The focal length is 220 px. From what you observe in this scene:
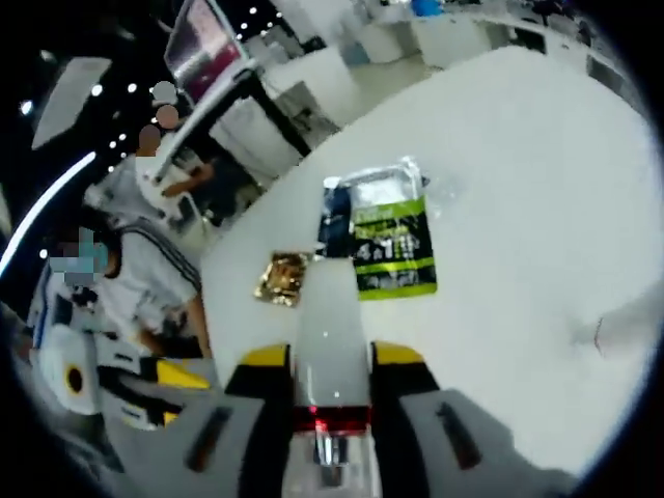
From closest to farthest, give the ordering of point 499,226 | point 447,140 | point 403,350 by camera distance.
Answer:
1. point 403,350
2. point 499,226
3. point 447,140

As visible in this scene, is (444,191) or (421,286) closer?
(421,286)

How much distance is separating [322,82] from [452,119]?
1.627 m

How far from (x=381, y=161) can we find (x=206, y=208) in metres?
1.444

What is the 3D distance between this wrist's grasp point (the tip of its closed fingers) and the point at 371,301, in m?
0.053

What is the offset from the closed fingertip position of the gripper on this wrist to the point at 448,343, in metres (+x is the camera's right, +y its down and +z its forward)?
(0.073, 0.014, 0.002)

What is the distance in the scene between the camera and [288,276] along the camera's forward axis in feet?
0.761

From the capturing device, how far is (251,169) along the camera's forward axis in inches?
61.10

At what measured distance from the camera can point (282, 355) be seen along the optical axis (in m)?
0.090

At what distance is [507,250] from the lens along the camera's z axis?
13.4 centimetres

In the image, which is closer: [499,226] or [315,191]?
[499,226]

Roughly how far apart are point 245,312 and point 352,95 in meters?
1.915

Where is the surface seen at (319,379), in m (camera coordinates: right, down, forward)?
(-0.006, 0.057, 0.082)

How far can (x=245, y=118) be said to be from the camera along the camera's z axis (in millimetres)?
1258

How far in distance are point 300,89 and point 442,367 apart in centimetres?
197.7

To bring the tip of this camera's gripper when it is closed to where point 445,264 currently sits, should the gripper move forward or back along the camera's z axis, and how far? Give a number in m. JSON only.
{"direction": "forward", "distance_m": 0.031}

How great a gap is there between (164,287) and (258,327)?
44.5 centimetres

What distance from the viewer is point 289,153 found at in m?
1.594

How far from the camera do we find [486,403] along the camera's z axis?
0.092 meters

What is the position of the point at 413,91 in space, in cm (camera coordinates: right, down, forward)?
(15.1, -29.1, 30.9)

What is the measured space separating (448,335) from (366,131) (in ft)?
0.984

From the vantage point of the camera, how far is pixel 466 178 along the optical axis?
0.183 m

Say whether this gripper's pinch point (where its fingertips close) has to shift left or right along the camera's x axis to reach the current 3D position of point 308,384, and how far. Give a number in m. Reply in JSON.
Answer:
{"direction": "left", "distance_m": 0.022}

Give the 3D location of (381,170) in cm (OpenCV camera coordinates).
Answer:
(5.8, -9.1, 24.1)

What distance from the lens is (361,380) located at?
0.275 feet

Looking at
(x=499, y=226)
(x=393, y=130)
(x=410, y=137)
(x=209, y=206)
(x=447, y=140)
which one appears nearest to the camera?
(x=499, y=226)

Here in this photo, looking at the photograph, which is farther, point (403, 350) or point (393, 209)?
point (393, 209)
